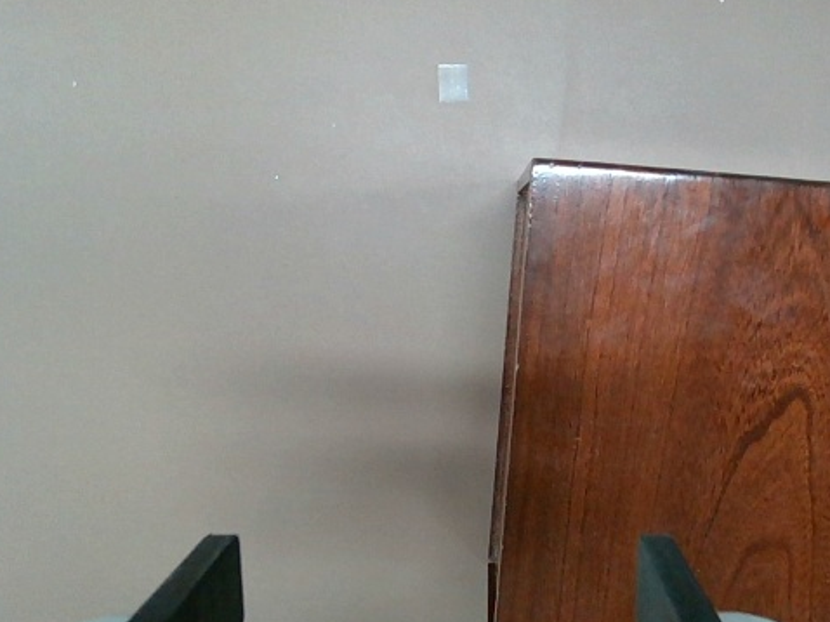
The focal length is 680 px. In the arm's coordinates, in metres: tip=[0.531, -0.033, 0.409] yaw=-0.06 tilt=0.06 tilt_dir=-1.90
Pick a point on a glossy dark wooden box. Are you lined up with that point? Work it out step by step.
Glossy dark wooden box: pixel (740, 372)
Where the gripper would land: (476, 305)
Gap right in the image ≈ 0.149 m
Gap up in the image ≈ -0.009 m
Image right, in the arm's axes = (cos(yaw), sin(yaw)) = (cos(-0.06), sin(-0.06)) = (0.998, -0.060)
Image up, in the arm's axes = (-sin(yaw), cos(yaw)) = (0.060, 0.998)
Move = gap right × image right + gap up × image up = 0.149 × (0.998, -0.060) + (-0.009) × (0.060, 0.998) = (0.148, -0.018) m
New position = tip + move = (0.531, -0.033) + (0.148, -0.018) = (0.679, -0.051) m
Distance to move = √(0.148² + (-0.018)²) = 0.149 m
Lined up (within 0.02 m)? 0.149 ≥ 0.02, so no
